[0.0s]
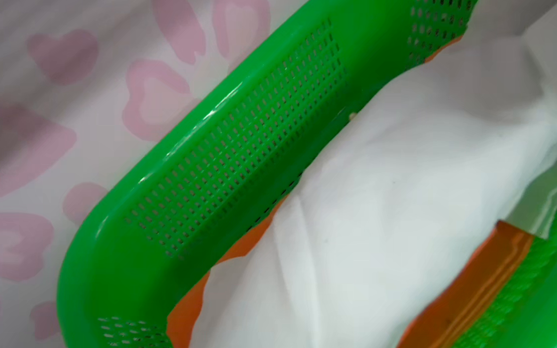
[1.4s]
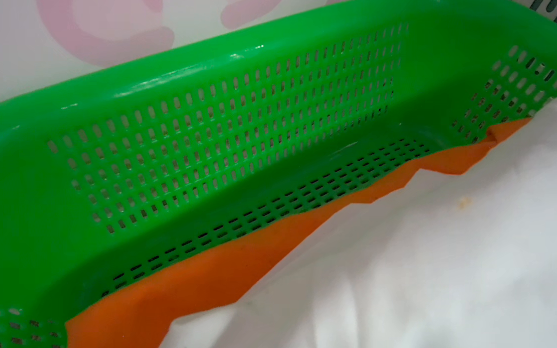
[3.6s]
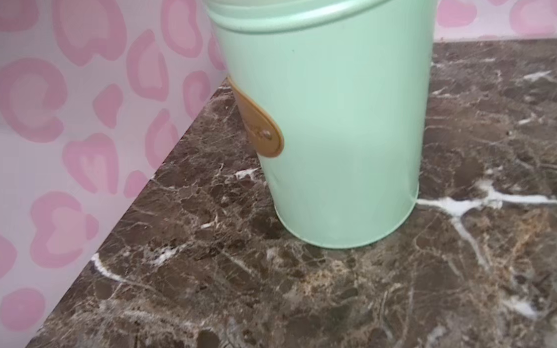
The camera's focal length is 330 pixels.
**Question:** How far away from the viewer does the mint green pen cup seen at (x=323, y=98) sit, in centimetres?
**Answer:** 14.6

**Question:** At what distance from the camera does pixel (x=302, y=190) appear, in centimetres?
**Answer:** 19.3

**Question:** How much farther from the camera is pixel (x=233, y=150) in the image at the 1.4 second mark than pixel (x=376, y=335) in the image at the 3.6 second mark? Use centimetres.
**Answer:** 5.2

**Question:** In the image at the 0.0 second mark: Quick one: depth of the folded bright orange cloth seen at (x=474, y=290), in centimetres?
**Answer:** 18.3

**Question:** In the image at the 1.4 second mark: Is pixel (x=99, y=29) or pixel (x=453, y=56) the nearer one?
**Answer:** pixel (x=99, y=29)

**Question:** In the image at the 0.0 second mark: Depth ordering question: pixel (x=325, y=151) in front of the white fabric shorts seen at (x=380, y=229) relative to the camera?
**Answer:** No

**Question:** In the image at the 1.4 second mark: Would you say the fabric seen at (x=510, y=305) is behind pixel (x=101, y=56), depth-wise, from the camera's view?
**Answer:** No

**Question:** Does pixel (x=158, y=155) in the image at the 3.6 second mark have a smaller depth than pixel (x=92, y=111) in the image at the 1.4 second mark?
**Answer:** No

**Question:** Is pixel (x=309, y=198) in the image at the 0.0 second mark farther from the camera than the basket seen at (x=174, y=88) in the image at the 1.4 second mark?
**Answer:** No

